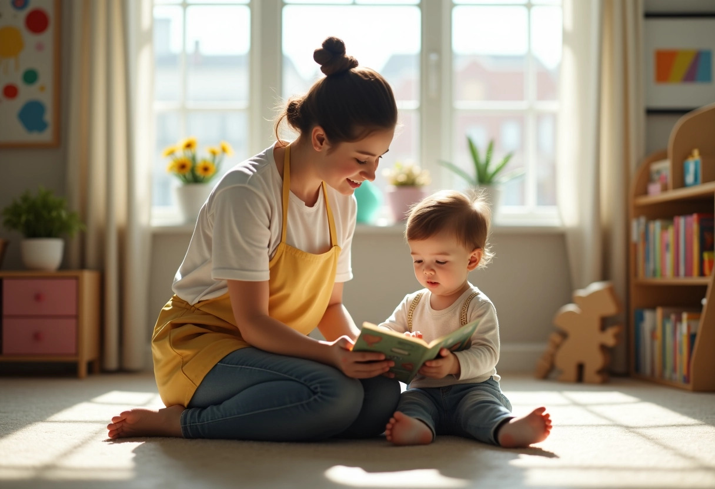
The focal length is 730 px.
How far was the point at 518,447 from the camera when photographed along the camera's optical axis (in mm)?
1433

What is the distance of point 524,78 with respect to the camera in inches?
133

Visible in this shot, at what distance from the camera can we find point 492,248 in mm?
3197

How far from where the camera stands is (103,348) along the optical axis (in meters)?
3.03

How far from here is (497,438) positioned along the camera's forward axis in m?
1.45

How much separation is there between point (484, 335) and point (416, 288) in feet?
5.27

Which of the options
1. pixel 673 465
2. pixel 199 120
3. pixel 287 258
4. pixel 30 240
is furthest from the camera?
pixel 199 120

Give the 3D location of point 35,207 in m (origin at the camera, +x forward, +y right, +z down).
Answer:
(2.91, -1.28, -0.15)

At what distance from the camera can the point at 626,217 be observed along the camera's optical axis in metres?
3.05

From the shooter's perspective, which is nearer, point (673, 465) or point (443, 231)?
point (673, 465)

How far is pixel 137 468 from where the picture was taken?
4.05 feet

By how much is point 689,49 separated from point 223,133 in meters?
2.11

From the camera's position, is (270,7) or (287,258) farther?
(270,7)

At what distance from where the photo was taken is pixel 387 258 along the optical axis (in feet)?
10.4

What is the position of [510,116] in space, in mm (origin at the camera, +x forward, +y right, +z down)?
(3391, 708, -596)

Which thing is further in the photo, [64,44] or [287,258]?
[64,44]

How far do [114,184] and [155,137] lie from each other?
0.42 m

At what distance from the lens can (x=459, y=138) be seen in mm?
3387

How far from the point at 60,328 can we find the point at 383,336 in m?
1.92

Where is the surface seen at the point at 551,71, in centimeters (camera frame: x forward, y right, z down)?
(338, 90, -80)

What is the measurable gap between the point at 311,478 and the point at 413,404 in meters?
0.42

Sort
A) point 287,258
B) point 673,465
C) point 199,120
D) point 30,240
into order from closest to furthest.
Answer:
point 673,465, point 287,258, point 30,240, point 199,120

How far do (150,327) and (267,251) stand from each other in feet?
6.12
